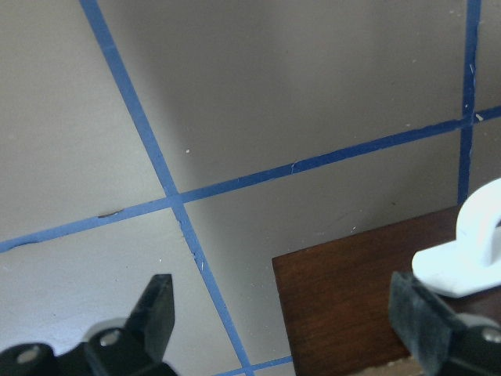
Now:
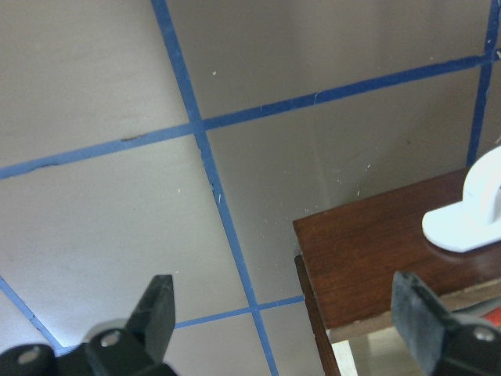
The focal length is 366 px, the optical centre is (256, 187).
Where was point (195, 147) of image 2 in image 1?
[173, 220]
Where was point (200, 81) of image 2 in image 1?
[173, 159]
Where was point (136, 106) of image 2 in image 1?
[111, 185]
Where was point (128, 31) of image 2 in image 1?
[98, 117]
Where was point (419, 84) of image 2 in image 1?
[398, 149]
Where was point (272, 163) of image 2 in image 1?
[254, 230]
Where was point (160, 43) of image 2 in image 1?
[130, 126]
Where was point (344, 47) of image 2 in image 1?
[317, 119]
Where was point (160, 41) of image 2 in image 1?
[130, 124]
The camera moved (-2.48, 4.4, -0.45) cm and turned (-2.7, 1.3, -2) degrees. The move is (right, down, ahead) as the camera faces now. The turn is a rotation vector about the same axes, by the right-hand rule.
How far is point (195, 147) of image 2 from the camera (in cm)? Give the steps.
Same point in image 1: (173, 220)
Lens distortion: small
With the camera's turn undone = (173, 220) rotated by (2.7, -1.3, 2) degrees = (164, 200)
Disparity in y = 200 - 147 = 53 px
Pixels from centre = 200 - 187 = 13 px
Depth = (focal length * move down - pixels from centre * move ahead) / disparity = (366 * 4.4 - 13 * (-0.45)) / 53 = (1610.4 - (-5.85)) / 53 = 1616.25 / 53 = 30.5 cm
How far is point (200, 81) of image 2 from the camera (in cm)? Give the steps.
Same point in image 1: (173, 159)
Lens distortion: small
With the camera's turn undone = (173, 159) rotated by (2.7, -1.3, 2) degrees = (165, 138)
Disparity in y = 138 - 81 = 57 px
Pixels from centre = 138 - 187 = -49 px
Depth = (focal length * move down - pixels from centre * move ahead) / disparity = (366 * 4.4 - (-49) * (-0.45)) / 57 = (1610.4 - 22.05) / 57 = 1588.35 / 57 = 27.9 cm
